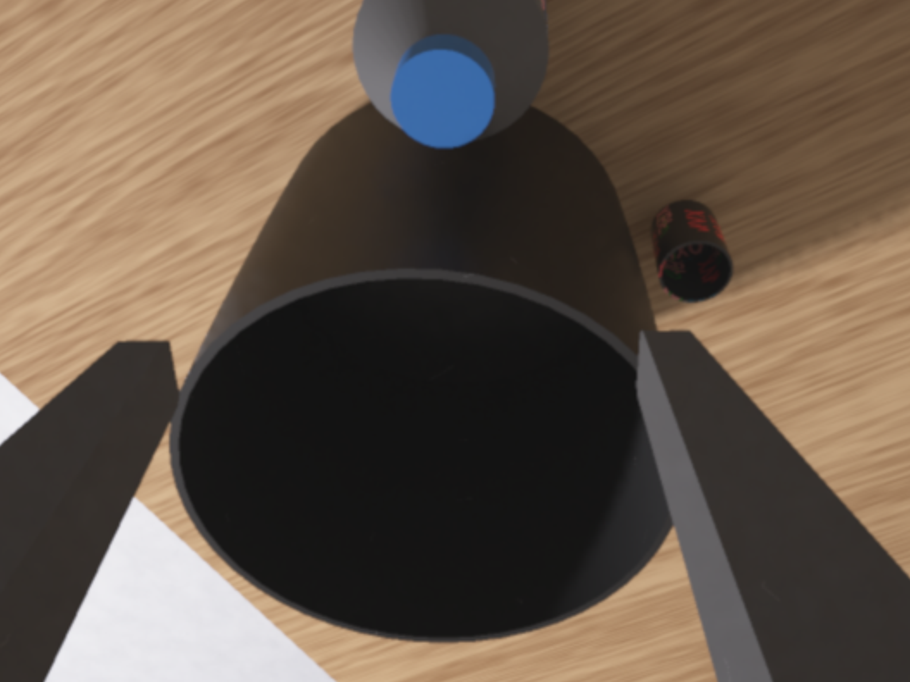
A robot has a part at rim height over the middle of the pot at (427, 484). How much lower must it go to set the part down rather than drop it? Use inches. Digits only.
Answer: 5.9
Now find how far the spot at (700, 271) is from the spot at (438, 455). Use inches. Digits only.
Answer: 5.9
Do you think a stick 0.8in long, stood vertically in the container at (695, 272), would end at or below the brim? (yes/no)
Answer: yes
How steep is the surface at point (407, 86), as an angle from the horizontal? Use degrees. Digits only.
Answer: 0
